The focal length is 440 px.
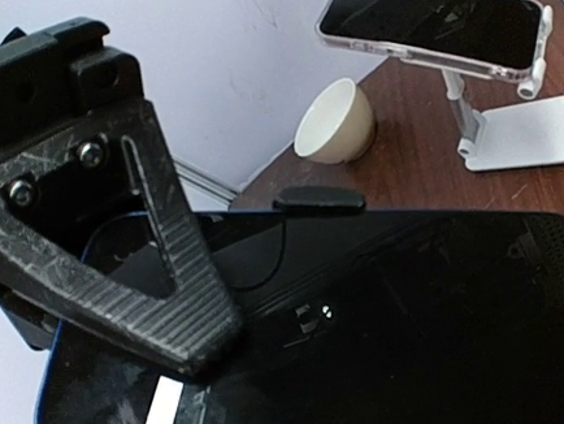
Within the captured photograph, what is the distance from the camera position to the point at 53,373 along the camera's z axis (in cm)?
8.1

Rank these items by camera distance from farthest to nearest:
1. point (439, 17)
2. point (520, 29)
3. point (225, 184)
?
point (225, 184) > point (439, 17) > point (520, 29)

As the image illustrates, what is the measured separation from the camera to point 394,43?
0.855 ft

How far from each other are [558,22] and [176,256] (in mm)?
437

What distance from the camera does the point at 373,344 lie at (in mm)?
84

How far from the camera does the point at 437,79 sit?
19.02 inches

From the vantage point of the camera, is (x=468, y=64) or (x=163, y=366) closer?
(x=163, y=366)

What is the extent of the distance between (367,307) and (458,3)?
0.253m

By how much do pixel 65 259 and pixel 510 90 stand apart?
16.05 inches

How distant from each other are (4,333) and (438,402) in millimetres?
691

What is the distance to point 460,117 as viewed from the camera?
337 mm

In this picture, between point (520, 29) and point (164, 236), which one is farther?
point (520, 29)

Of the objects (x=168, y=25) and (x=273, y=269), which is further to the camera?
(x=168, y=25)

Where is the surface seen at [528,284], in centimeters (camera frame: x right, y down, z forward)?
(6.0, 1.7, 9.4)

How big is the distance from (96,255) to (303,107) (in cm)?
70.3

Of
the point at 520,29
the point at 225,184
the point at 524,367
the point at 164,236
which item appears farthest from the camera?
the point at 225,184

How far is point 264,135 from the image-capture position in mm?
844

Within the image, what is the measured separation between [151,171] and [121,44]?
2.340 feet

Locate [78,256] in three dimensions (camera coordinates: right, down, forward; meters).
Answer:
(-0.059, 0.012, 0.116)

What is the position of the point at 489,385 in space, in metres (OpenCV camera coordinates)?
(0.041, 0.034, 0.075)

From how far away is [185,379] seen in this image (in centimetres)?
8.1

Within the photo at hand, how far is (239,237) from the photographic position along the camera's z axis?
0.108m

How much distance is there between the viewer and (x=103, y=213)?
0.384 feet
